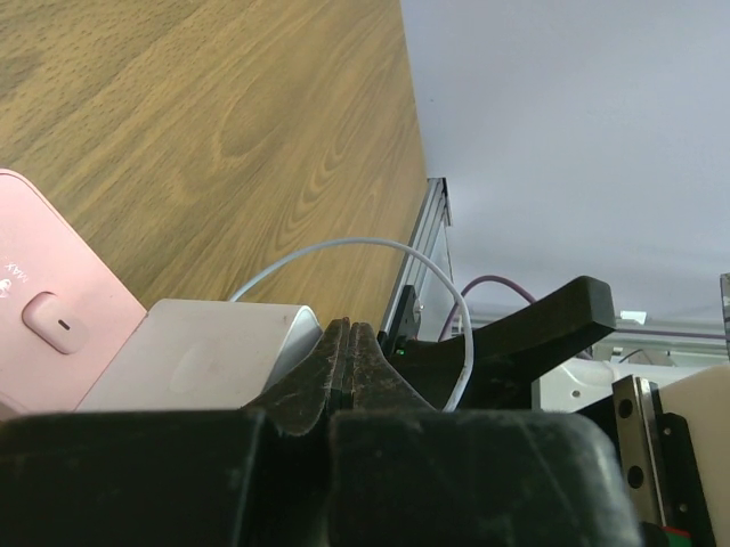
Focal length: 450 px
**Which one is deeper in the image, point 74,202 or point 10,243? Answer in a sentence.**
Between point 74,202 and point 10,243, the one that lies farther from the camera is point 74,202.

**Which is nearer to the camera, would you say: point 479,390 or point 30,147? Answer in a sentence.**
Of point 479,390 and point 30,147, the lower depth value goes to point 30,147.

**For this image, determine the depth of point 73,94. In centimeters, please. Tell me briefly.**
The photo places point 73,94 at a depth of 14.8 centimetres.

**Using depth, how far is point 10,243 from point 74,202 (centimeters)? Tell me briefly.**
The distance separating point 10,243 and point 74,202 is roughly 4.8 centimetres.

**Give me the depth of point 367,64. In centimeters, please. Tell me briefly.**
Point 367,64 appears at a camera distance of 39.7 centimetres.

**Estimate depth: point 80,386. In centimeters, please. Tell me briefly.**
The photo places point 80,386 at a depth of 12.4 centimetres.

**What distance is there between point 73,94 and point 30,147 (centimeters)? Tell me briefly.**
From point 73,94 to point 30,147 it is 2.5 centimetres.

